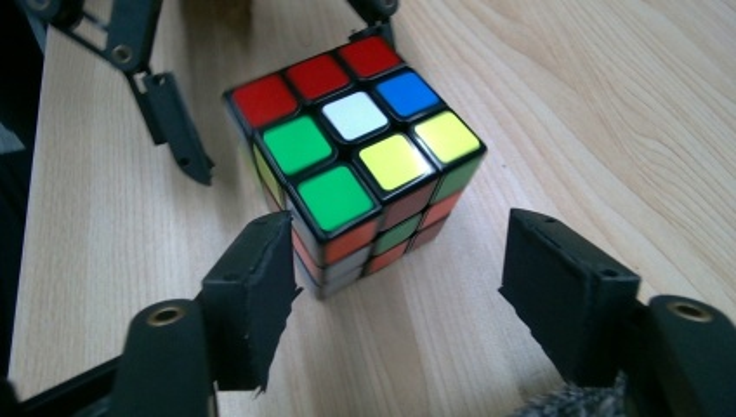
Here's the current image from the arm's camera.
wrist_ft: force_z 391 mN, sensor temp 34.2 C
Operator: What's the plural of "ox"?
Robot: Oxen
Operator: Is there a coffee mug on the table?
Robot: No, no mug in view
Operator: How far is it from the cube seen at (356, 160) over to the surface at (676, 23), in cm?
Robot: 26.4 cm
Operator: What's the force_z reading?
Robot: 391 mN
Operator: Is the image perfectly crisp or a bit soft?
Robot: A bit soft and grainy
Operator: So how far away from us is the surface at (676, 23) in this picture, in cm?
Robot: 23.9 cm
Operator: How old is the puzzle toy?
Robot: Can't tell its age from a photo.
